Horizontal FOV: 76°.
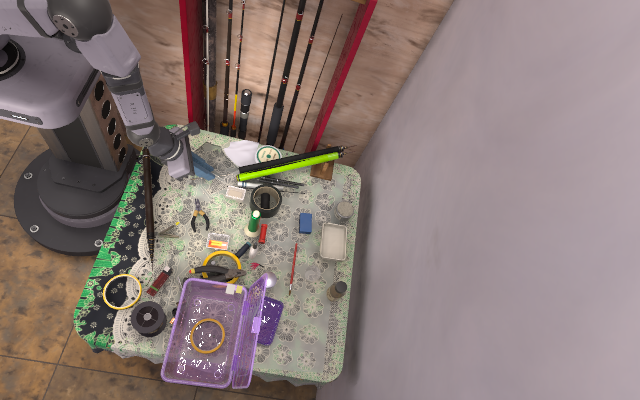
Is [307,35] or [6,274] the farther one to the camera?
[6,274]

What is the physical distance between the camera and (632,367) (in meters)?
0.356

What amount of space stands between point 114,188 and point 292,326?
83.9 centimetres

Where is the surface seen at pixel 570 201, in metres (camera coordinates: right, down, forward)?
(0.291, 0.002, 0.471)

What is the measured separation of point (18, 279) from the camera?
1365mm

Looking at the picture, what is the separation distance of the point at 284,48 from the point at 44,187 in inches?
37.18

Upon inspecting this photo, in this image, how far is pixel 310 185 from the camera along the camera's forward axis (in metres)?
1.269

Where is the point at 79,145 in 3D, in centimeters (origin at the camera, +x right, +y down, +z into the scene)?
(-78.2, -17.7, 132.2)

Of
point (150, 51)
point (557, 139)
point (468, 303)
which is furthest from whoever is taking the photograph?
point (150, 51)

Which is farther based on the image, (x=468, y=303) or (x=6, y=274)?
(x=6, y=274)

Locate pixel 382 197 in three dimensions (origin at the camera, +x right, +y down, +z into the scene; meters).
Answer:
(0.183, -0.007, 1.192)

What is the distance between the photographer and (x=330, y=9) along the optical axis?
3.450ft

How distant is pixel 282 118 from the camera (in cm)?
146.4

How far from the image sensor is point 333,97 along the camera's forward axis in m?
1.141

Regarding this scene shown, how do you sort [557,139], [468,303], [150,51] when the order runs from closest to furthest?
[557,139]
[468,303]
[150,51]

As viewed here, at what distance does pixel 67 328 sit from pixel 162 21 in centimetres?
102.2

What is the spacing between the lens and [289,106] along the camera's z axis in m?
1.402

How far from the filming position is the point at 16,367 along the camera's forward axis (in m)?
1.258

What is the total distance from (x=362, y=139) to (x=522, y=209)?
99.2 cm

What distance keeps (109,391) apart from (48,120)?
0.888 metres

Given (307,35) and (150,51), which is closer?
(307,35)

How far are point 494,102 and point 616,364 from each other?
0.450 meters

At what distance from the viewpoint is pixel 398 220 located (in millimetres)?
1016
